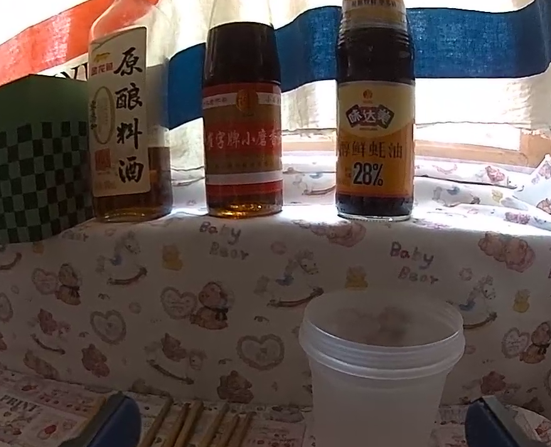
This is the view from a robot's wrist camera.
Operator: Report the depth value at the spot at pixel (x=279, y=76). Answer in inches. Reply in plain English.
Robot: In this image, the depth of the spot at pixel (x=279, y=76) is roughly 11.5 in.
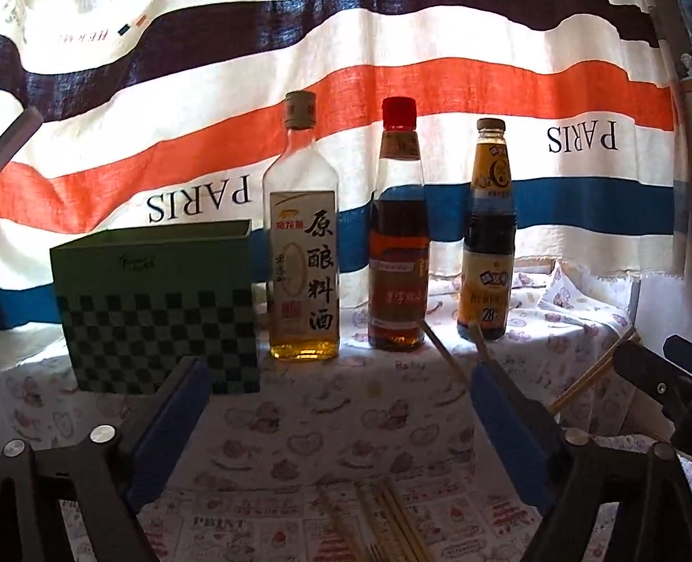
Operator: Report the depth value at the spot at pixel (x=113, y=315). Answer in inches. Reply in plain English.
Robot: In this image, the depth of the spot at pixel (x=113, y=315) is roughly 9.3 in.
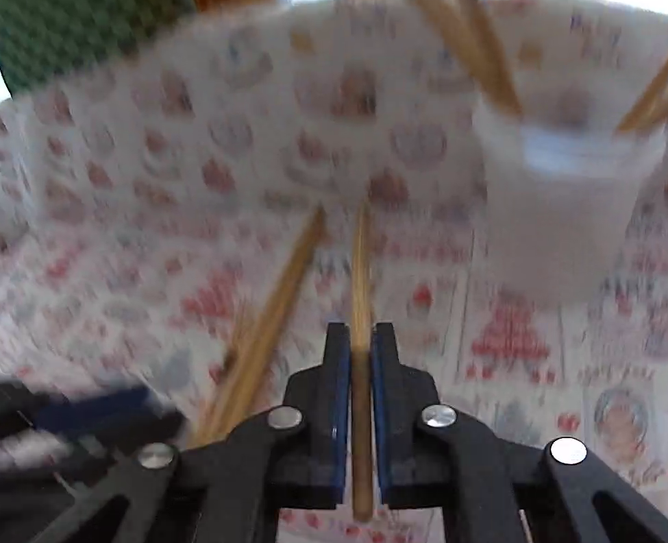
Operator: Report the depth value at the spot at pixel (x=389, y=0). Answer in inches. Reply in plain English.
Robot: In this image, the depth of the spot at pixel (x=389, y=0) is roughly 7.6 in.
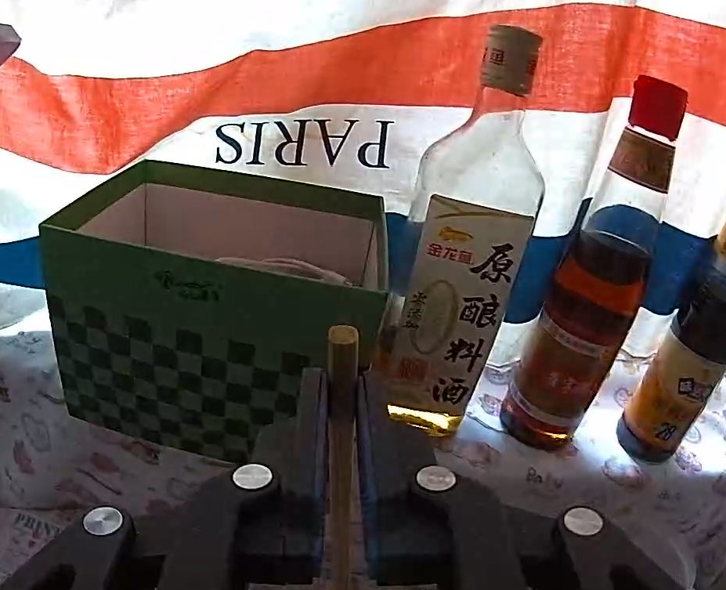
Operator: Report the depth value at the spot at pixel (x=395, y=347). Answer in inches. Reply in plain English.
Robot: In this image, the depth of the spot at pixel (x=395, y=347) is roughly 11.3 in.
